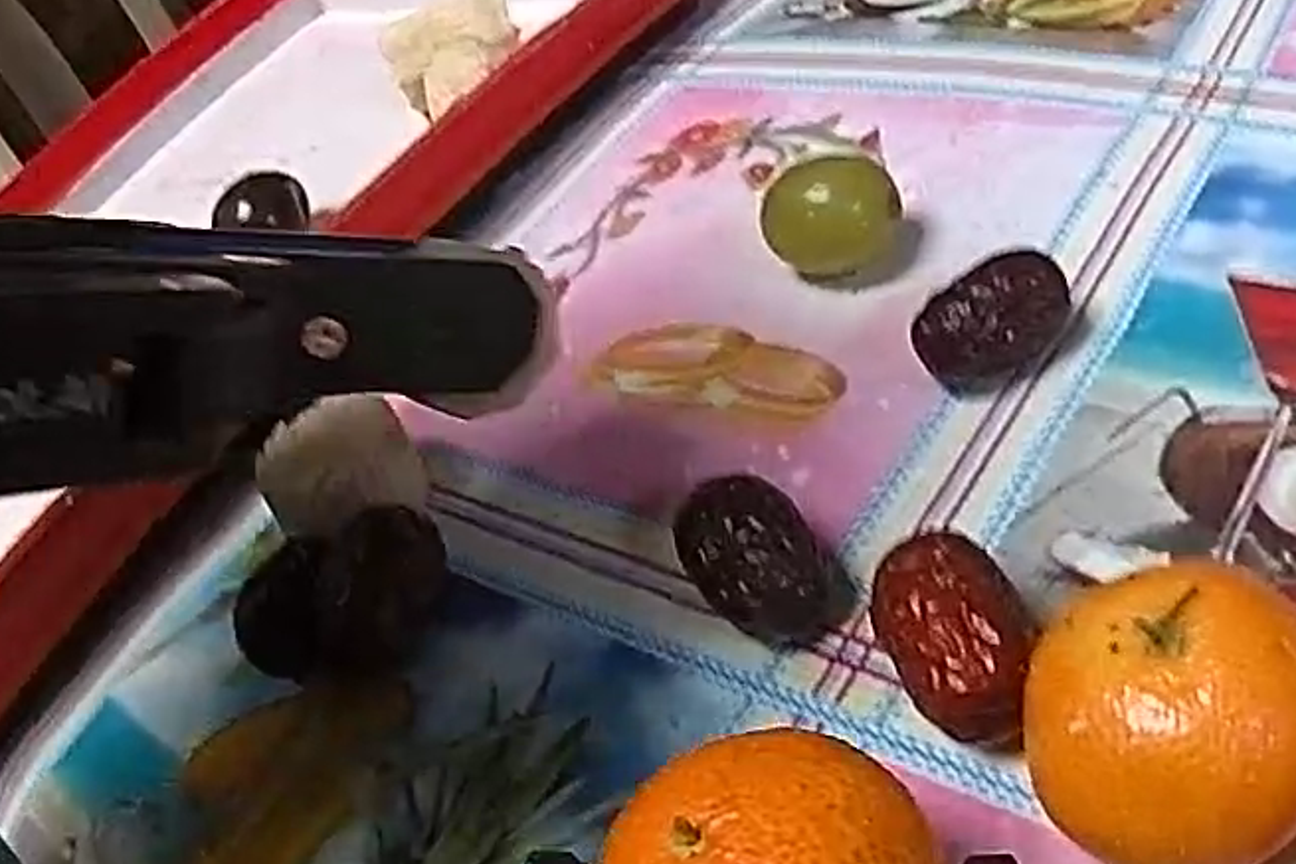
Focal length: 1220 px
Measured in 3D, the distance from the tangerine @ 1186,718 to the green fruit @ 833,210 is 13.0 cm.
